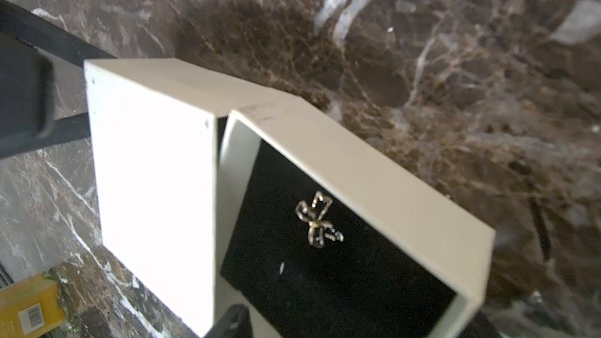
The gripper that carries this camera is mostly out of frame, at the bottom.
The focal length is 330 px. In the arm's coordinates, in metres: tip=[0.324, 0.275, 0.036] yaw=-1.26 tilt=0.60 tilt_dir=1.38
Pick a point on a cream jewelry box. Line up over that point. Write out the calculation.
Cream jewelry box: at (152, 198)
Spot straight below the gripper: (387, 276)
Gap right in the image ≈ -0.076 m
Gap up in the image ≈ 0.023 m
Image right, in the arm's axes = (cos(yaw), sin(yaw)) = (cos(-1.26), sin(-1.26)) = (0.306, -0.952)
Image up, in the arm's axes = (-sin(yaw), cos(yaw)) = (0.952, 0.306)
Move = gap right × image right + gap up × image up = -0.076 × (0.306, -0.952) + 0.023 × (0.952, 0.306) = (-0.001, 0.079) m
Goal = tip + move = (0.324, 0.275) + (-0.001, 0.079) = (0.323, 0.354) m
Distance to move = √((-0.001)² + 0.079²) = 0.079 m
Lined up to begin with (within 0.02 m)? 0.079 ≥ 0.02, so no
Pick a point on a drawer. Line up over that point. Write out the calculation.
Drawer: at (365, 159)
Spot straight below the gripper: (387, 276)
Gap right in the image ≈ -0.003 m
Gap up in the image ≈ 0.042 m
Image right, in the arm's axes = (cos(yaw), sin(yaw)) = (cos(-1.26), sin(-1.26)) = (0.306, -0.952)
Image up, in the arm's axes = (-sin(yaw), cos(yaw)) = (0.952, 0.306)
Move = gap right × image right + gap up × image up = -0.003 × (0.306, -0.952) + 0.042 × (0.952, 0.306) = (0.039, 0.016) m
Goal = tip + move = (0.324, 0.275) + (0.039, 0.016) = (0.363, 0.291) m
Distance to move = √(0.039² + 0.016²) = 0.042 m
Lined up to begin with (within 0.02 m)? 0.042 ≥ 0.02, so no
